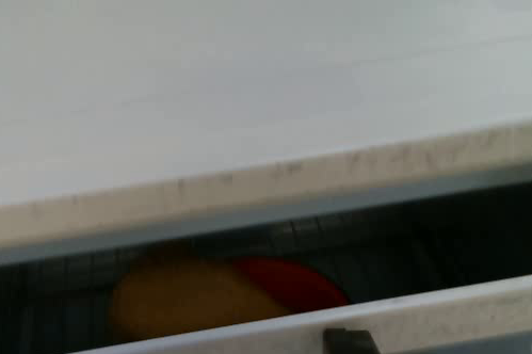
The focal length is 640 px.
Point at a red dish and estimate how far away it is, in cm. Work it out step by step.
Position in the image: (296, 283)
Opposite edges: (277, 301), (302, 265)
Size in pixels = √((302 - 277)² + (301 - 265)²) = 44 px
Physical size ≈ 3.2 cm
Depth = focal length · physical size / size in pixels = 640 · 3.2 / 44 = 46.5 cm
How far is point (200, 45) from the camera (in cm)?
29.5
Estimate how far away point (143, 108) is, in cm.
25.8
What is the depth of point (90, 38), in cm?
31.0
